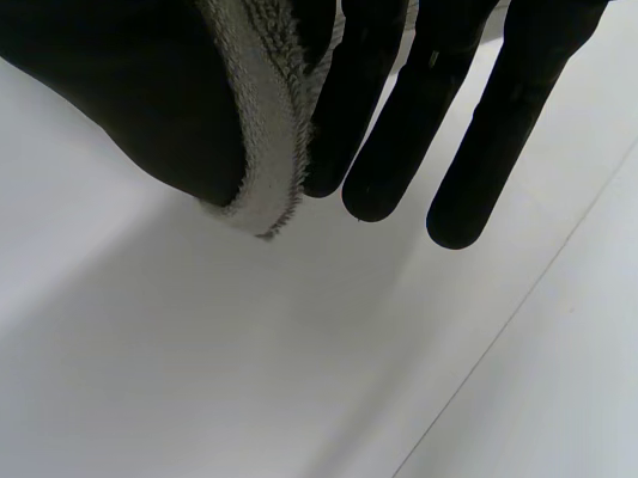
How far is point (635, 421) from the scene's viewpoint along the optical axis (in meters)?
0.233

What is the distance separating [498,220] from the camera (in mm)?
235

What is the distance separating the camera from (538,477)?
209 mm

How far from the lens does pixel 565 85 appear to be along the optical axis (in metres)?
0.278

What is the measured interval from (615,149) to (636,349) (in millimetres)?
115

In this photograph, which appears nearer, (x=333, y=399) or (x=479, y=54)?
(x=333, y=399)

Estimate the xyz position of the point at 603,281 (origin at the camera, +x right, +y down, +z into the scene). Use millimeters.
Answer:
(149, 22, 248)

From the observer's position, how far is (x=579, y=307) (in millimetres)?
238

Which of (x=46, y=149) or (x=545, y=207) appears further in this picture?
(x=545, y=207)

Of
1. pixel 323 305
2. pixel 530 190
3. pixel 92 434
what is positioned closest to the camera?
pixel 92 434

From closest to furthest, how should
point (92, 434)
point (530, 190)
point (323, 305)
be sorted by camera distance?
point (92, 434) → point (323, 305) → point (530, 190)

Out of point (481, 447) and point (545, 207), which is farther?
point (545, 207)

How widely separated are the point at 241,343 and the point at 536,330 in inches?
5.55

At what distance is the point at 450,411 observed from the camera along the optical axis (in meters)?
0.203

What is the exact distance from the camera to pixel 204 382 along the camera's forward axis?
17.6 centimetres

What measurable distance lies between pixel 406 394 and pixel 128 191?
5.46 inches

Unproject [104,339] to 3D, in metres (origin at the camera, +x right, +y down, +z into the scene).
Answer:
(-0.077, 0.036, 0.168)

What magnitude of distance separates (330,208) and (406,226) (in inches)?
1.46

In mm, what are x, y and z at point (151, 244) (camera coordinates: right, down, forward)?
(-64, 2, 179)

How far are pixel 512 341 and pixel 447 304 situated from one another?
38 millimetres

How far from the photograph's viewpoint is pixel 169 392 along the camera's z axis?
17.2 cm

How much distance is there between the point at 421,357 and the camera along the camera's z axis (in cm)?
20.4

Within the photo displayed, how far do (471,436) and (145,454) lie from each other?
5.19 inches
